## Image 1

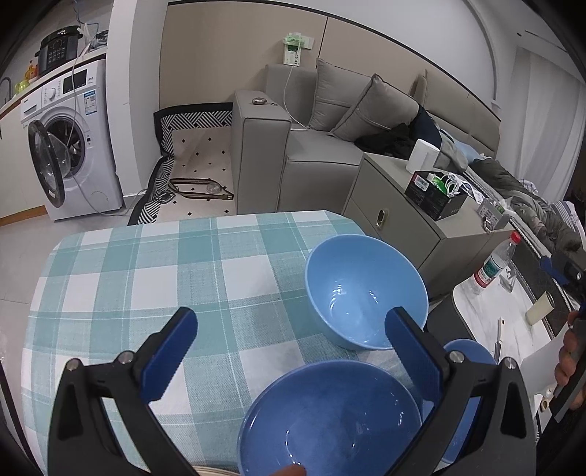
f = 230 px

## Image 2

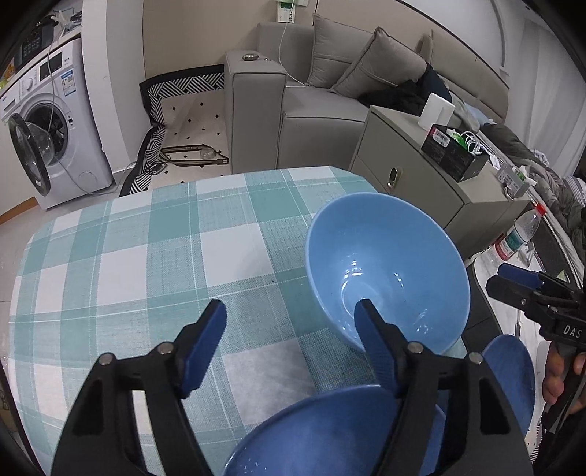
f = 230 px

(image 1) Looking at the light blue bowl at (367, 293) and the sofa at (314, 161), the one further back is the sofa.
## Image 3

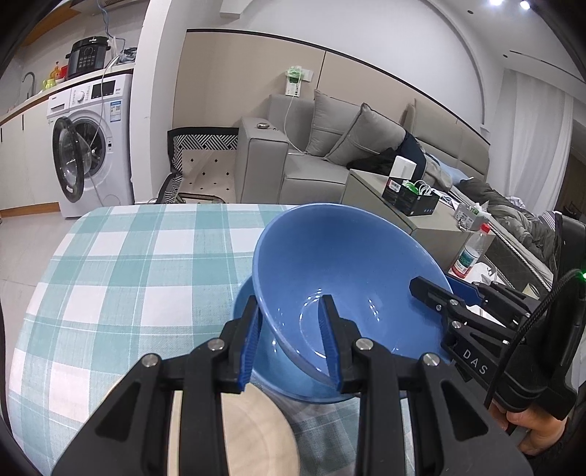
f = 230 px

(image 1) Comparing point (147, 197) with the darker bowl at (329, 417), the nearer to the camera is the darker bowl at (329, 417).
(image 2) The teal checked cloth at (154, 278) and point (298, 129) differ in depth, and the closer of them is the teal checked cloth at (154, 278).
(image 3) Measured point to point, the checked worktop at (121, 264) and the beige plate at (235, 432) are 32 cm apart.
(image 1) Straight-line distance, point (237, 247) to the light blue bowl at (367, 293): 22 cm.
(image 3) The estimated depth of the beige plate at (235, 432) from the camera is 16 cm.
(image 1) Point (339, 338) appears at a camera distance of 21 cm.
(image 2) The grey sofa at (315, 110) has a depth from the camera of 79 cm.
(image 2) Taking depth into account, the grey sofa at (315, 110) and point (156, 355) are 94 cm apart.
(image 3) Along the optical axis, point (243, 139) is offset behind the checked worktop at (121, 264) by 79 cm.
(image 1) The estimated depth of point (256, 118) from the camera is 71 cm.
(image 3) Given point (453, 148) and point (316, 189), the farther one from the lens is point (453, 148).
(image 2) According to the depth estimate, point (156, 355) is 7 cm from the camera.
